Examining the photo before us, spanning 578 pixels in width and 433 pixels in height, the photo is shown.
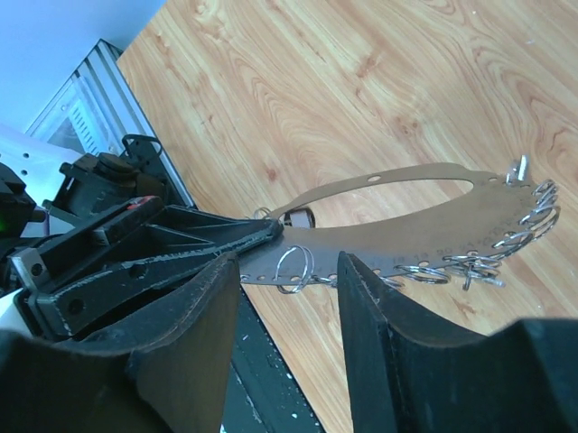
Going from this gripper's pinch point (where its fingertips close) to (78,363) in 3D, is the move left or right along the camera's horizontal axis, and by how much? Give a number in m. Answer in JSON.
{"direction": "left", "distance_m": 0.018}

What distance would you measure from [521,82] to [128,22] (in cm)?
59.5

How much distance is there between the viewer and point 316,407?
43.5 cm

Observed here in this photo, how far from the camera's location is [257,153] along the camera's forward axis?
49.6 centimetres

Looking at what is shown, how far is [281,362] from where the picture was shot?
0.457m

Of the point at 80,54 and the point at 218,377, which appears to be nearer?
the point at 218,377

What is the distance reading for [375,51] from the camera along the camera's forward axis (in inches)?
17.22

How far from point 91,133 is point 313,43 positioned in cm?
40.1

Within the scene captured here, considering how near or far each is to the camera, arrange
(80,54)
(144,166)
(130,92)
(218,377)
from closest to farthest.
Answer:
1. (218,377)
2. (144,166)
3. (130,92)
4. (80,54)

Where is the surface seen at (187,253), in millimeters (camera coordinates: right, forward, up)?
(-55, 210, -20)

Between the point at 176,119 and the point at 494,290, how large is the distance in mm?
460

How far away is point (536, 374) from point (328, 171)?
42.3 centimetres

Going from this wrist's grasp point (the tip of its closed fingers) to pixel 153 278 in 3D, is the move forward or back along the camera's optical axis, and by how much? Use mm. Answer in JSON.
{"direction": "forward", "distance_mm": 54}

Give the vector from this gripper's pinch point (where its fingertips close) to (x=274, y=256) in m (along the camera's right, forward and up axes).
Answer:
(-0.002, 0.056, -0.004)

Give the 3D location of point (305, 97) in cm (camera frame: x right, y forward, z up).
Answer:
(2.0, 47.2, 14.5)

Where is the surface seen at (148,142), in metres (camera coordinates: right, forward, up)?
(-0.207, 0.569, 0.109)

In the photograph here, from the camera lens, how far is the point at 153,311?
89 mm

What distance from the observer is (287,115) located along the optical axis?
1.577ft

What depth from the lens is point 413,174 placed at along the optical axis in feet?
1.316

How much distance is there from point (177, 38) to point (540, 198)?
55.7cm

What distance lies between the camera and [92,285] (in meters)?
0.184

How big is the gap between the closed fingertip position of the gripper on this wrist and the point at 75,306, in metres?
0.102

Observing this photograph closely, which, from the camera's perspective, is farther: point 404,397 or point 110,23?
point 110,23

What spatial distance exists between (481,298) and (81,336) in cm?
34.1

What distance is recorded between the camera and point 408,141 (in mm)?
413

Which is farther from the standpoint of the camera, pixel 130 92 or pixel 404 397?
pixel 130 92

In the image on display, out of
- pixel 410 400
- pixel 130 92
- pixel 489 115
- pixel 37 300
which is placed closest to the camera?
pixel 410 400
